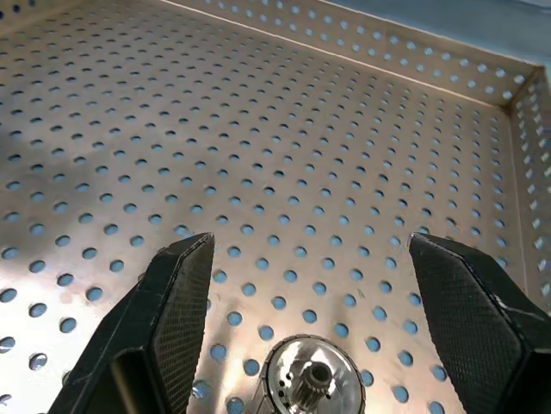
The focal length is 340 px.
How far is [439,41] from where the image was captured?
0.957 feet

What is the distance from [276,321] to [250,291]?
0.066 feet

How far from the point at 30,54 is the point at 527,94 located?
1.341 feet

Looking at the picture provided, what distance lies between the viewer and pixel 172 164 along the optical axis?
220 millimetres

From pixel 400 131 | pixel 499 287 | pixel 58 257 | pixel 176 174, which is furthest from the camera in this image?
pixel 400 131

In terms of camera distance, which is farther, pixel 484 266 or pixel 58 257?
pixel 58 257

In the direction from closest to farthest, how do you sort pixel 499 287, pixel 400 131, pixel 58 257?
pixel 499 287
pixel 58 257
pixel 400 131

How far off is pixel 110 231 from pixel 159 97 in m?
0.123

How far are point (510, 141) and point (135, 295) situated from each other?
32.9cm

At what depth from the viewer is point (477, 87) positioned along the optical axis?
0.312 meters

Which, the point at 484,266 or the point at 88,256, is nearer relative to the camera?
the point at 484,266

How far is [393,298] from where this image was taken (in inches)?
7.39

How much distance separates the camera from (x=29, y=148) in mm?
212

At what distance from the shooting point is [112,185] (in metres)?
0.205

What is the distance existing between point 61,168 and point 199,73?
138mm

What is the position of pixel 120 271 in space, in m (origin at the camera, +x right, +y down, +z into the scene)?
(-0.076, 0.032, 0.173)

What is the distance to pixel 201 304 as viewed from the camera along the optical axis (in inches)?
3.53

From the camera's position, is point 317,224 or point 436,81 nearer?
point 317,224

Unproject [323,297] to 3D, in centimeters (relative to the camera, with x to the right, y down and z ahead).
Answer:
(2.9, 4.8, 18.2)

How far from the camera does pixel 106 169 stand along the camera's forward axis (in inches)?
8.41

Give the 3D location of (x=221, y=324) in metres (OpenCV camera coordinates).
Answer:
(-0.023, 0.057, 0.165)

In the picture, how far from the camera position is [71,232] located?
18.2cm

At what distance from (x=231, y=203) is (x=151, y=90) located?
4.94 inches
